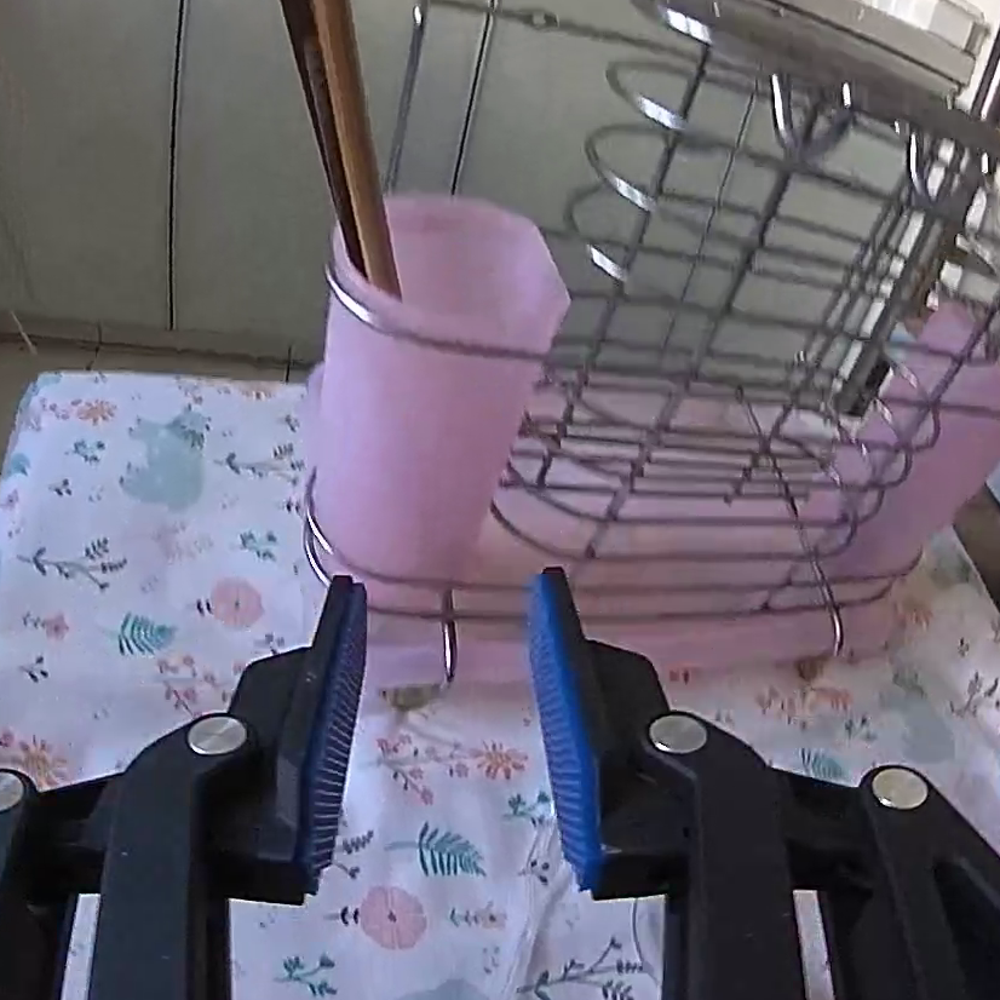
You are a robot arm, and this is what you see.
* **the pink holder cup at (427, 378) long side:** 0.119 m
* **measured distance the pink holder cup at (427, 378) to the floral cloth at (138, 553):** 0.176 m
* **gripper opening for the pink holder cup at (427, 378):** 0.056 m
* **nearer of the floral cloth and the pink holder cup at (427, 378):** the pink holder cup
